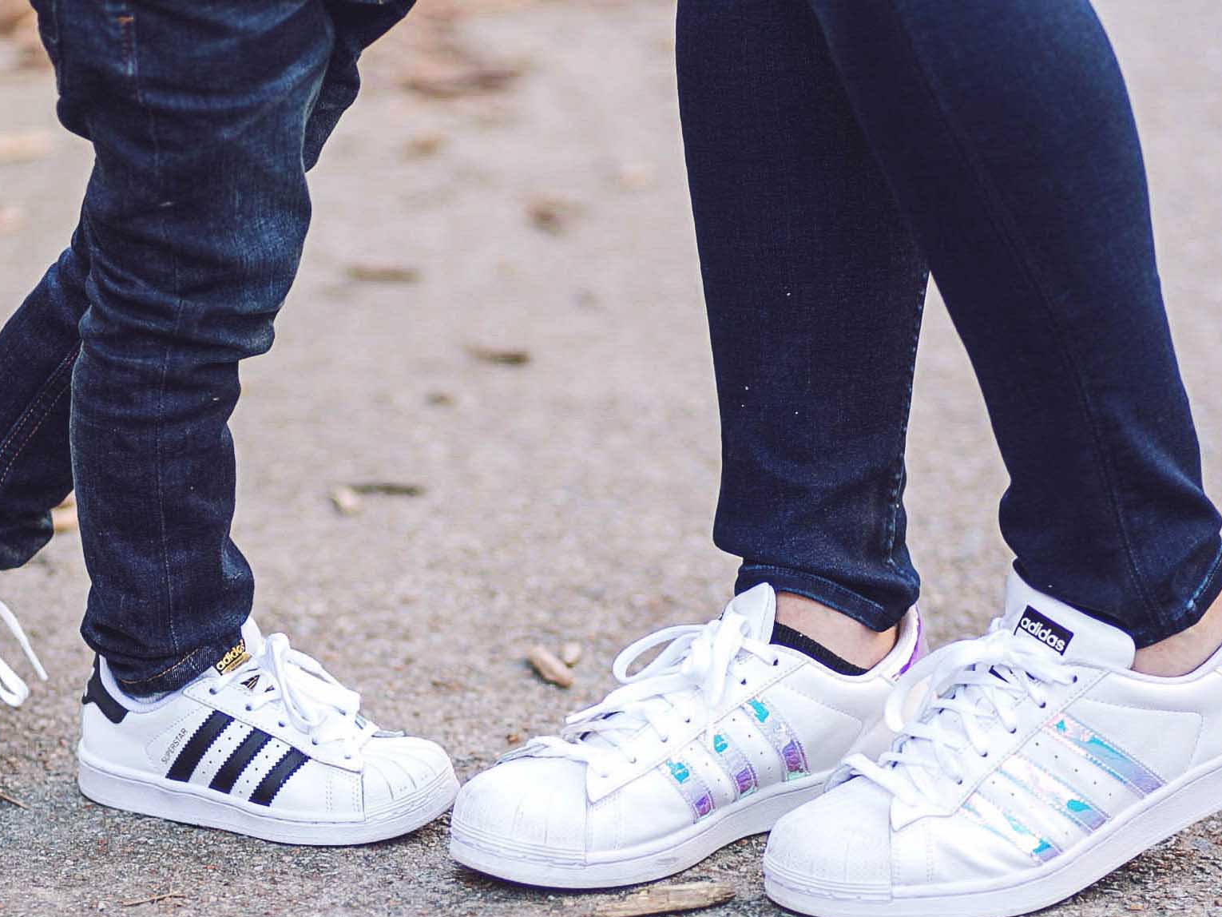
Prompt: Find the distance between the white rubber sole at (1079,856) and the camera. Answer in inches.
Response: 41.4

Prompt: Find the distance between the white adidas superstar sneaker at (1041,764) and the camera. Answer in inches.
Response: 41.4

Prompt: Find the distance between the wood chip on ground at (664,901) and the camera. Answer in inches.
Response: 42.0

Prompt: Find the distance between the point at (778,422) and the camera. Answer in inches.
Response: 43.8

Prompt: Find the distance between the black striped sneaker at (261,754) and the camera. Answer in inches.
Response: 45.1

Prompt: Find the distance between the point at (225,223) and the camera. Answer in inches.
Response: 40.4

